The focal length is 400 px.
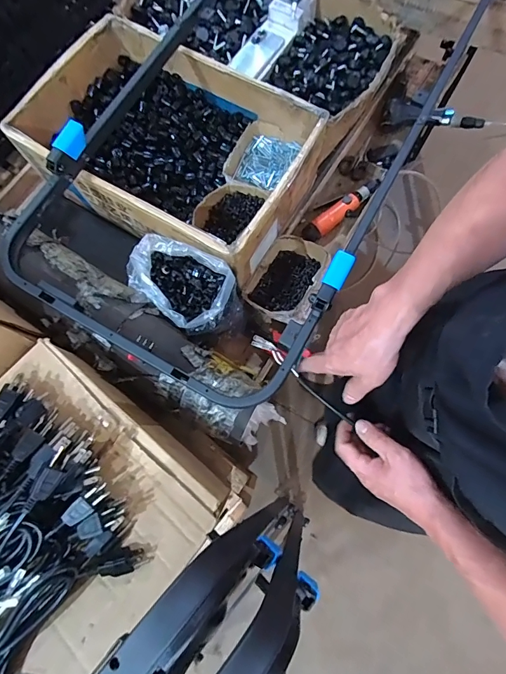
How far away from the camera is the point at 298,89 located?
870 millimetres

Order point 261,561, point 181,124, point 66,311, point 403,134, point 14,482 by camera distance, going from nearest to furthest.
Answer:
point 14,482 → point 261,561 → point 66,311 → point 181,124 → point 403,134

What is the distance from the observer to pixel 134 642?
1.136ft

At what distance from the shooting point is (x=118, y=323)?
1.991 ft

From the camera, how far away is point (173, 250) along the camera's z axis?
2.178 ft

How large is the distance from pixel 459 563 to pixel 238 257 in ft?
1.66

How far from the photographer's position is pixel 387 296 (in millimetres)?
448

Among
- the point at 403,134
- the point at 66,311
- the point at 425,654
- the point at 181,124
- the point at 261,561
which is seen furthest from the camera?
the point at 425,654

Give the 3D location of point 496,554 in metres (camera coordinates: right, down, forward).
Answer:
(0.262, 0.232, 0.440)

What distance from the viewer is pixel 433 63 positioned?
1.03m

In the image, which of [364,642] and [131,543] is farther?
[364,642]

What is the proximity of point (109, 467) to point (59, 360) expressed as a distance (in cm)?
15.9

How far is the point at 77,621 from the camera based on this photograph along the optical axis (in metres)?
0.48

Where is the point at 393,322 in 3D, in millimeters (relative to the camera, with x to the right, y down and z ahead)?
(155, -17, 439)

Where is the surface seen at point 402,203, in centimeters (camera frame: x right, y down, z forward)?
(60.3, -54.4, 158.4)

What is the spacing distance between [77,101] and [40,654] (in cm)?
94.5

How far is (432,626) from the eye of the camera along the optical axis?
4.633 ft

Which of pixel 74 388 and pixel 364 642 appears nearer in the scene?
pixel 74 388

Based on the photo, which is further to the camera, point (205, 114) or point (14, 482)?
point (205, 114)

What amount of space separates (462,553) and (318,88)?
0.90m

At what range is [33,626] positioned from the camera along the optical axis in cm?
45.9

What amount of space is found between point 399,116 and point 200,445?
0.88 meters

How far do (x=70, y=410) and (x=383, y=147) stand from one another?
2.919 feet
